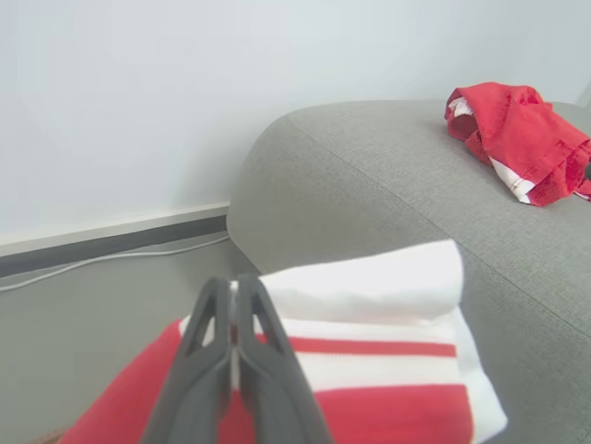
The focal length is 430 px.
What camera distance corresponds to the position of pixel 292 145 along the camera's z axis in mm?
617

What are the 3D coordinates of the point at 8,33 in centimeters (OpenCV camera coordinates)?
(-34.7, -23.1, 49.1)

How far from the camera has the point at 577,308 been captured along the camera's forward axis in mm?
400

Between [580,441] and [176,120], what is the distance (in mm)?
681

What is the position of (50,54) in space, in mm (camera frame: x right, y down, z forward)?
(-318, -220, 536)

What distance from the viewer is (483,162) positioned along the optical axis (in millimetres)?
556

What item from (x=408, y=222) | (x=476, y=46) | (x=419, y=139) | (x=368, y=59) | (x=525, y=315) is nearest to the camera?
(x=525, y=315)

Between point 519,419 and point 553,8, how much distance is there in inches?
47.30

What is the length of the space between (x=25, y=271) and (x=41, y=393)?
25.0cm

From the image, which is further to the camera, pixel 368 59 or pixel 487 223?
pixel 368 59

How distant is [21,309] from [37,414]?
0.19 metres

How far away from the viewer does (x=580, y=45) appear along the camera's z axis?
1450 millimetres

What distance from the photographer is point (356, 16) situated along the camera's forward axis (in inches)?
32.70

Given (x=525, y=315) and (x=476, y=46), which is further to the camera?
(x=476, y=46)

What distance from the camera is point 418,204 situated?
0.50m

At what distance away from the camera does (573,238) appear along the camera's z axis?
469 millimetres

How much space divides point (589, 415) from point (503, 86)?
379 mm

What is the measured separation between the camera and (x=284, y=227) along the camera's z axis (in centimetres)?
59.8

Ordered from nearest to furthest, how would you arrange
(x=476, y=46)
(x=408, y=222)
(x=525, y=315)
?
(x=525, y=315), (x=408, y=222), (x=476, y=46)

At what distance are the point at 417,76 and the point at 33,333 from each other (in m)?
0.98

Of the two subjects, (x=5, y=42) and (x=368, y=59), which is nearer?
(x=5, y=42)

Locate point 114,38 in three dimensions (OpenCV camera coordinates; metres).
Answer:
(-0.247, -0.253, 0.579)

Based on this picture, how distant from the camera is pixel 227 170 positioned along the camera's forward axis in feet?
2.87
